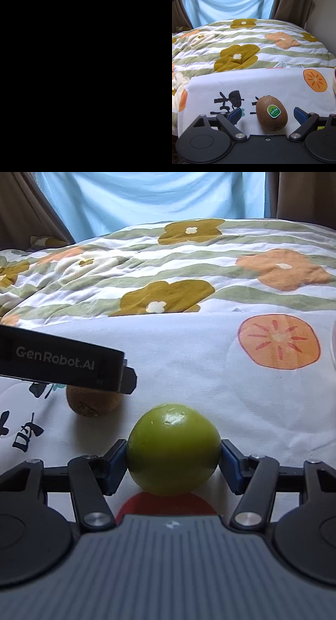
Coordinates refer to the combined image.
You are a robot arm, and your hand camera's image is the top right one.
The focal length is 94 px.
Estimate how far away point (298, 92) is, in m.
0.211
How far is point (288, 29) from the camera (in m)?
0.827
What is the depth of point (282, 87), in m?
0.213
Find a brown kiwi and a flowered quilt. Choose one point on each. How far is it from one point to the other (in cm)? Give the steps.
Brown kiwi: at (271, 113), depth ≈ 13.7 cm
Flowered quilt: at (244, 47), depth ≈ 54.9 cm
Gap across the image ≈ 32.9 cm
Depth gap = 54.9 - 13.7 = 41.2 cm
Total distance = sqrt(gap across the image^2 + depth gap^2) = sqrt(32.9^2 + 41.2^2) = 52.7 cm
